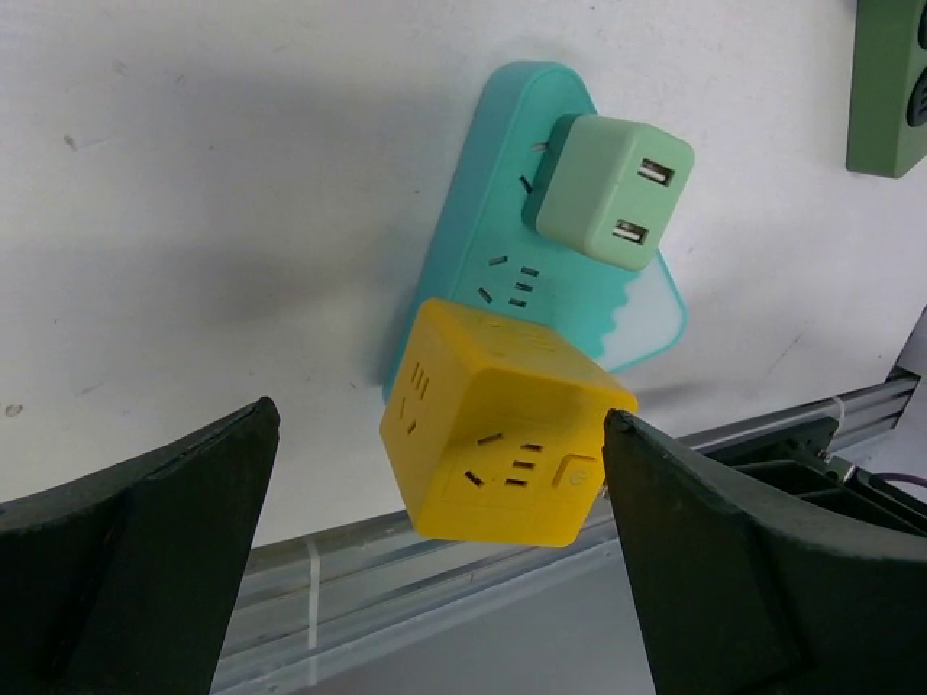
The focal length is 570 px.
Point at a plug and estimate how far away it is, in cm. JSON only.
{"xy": [613, 177], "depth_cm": 16.0}
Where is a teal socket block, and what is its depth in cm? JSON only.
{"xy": [487, 261], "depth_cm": 20.5}
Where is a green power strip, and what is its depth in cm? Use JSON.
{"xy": [887, 144], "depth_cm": 33.2}
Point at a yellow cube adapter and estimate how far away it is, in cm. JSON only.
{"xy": [497, 409], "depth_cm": 16.1}
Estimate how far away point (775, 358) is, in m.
0.430
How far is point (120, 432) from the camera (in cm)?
19.4
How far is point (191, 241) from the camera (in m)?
0.179
